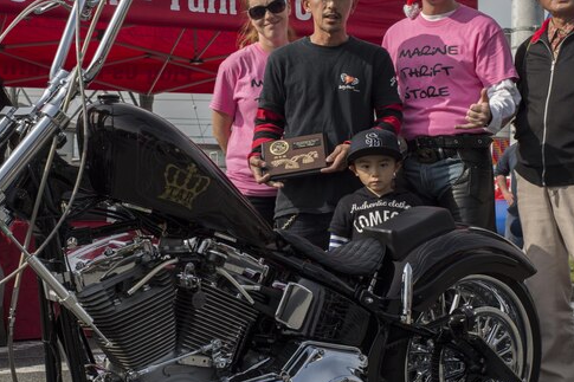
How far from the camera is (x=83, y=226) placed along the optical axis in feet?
8.29

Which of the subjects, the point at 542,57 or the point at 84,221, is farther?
the point at 542,57

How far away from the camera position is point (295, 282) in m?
2.80

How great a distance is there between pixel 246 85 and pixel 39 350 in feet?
7.19

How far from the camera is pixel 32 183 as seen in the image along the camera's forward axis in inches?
93.8

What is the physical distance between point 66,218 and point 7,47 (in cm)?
663

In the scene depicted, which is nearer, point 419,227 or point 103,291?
point 103,291

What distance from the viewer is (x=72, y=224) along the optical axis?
2497 mm

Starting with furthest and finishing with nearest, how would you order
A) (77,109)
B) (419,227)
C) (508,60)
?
(508,60) → (419,227) → (77,109)

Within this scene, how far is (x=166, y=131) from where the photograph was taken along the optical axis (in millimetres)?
2510

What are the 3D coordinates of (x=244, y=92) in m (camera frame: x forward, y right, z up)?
(4.15, -0.19, 0.43)

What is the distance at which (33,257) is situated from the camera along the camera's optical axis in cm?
228

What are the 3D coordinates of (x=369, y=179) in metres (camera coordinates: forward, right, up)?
(3.50, 0.31, 0.04)

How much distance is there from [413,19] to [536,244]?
3.43 feet

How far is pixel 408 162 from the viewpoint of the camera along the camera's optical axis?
3688mm

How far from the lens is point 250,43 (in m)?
4.45

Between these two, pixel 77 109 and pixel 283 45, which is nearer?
pixel 77 109

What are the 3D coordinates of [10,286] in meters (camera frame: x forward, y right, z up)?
(5.70, -1.68, -0.58)

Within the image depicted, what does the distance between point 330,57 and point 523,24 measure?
4809mm

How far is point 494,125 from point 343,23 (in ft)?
2.30

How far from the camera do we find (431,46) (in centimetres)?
370

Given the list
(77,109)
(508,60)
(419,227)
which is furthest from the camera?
(508,60)

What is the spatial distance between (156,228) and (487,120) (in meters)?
1.48
